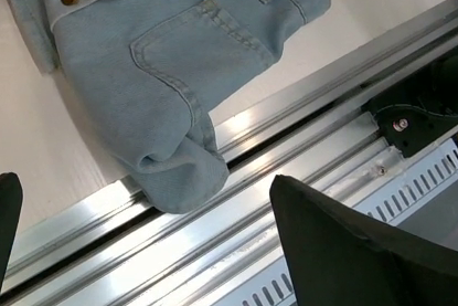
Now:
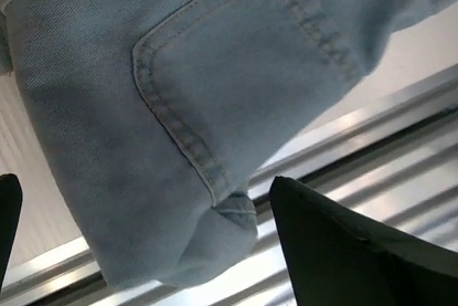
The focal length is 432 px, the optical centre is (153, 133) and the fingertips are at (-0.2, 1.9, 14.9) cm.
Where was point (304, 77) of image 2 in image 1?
[235, 56]
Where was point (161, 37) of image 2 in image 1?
[146, 40]
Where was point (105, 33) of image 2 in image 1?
[113, 37]
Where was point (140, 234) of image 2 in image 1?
[151, 126]
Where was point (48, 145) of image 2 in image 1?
[84, 91]
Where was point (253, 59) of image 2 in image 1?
[203, 49]
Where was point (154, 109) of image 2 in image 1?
[148, 71]
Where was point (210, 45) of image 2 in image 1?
[176, 45]
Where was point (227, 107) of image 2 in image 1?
[192, 70]
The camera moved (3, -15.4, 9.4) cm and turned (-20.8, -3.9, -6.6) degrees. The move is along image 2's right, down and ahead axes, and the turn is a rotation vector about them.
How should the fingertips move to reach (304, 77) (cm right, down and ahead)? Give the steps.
Match in image 1: (235, 56)
Lens distortion: small
Without the rotation = (235, 56) rotated by (20.8, 3.9, 6.6) degrees = (300, -114)
Shift in y = -114 - 77 = -191 px
Pixels from centre = -114 - 133 = -247 px
Depth = (focal length × move down - pixels from centre × move ahead) / shift = (432 × (-15.4) - (-247) × 9.4) / (-191) = (-6652.8 - (-2321.8)) / (-191) = -4331 / (-191) = 22.7 cm
Right of the camera = (x - centre x) × depth / focal length = (304 - 153) × 22.7 / 432 = 7.9 cm
Down from the camera = (y - centre y) × depth / focal length = (77 - 133) × 22.7 / 432 = -2.9 cm
From the fingertips = (right, down, depth) - fingertips = (7.9, -2.9, 22.7) - (-0.2, 1.9, 14.9) = (8.1, -4.8, 7.8) cm
Is that point where the fingertips would close? no
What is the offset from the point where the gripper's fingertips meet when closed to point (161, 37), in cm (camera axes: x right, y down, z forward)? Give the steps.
Match in image 1: (146, 40)
Lens distortion: small
Without the rotation = (146, 40) rotated by (20.8, 3.9, 6.6) degrees = (200, -145)
Shift in y = -145 - 37 = -182 px
Pixels from centre = -145 - 133 = -278 px
Depth = (focal length × move down - pixels from centre × move ahead) / shift = (432 × (-15.4) - (-278) × 9.4) / (-182) = (-6652.8 - (-2613.2)) / (-182) = -4039.6 / (-182) = 22.2 cm
Right of the camera = (x - centre x) × depth / focal length = (161 - 153) × 22.2 / 432 = 0.4 cm
Down from the camera = (y - centre y) × depth / focal length = (37 - 133) × 22.2 / 432 = -4.9 cm
From the fingertips = (right, down, depth) - fingertips = (0.4, -4.9, 22.2) - (-0.2, 1.9, 14.9) = (0.6, -6.8, 7.3) cm
Is that point where the fingertips would close? no
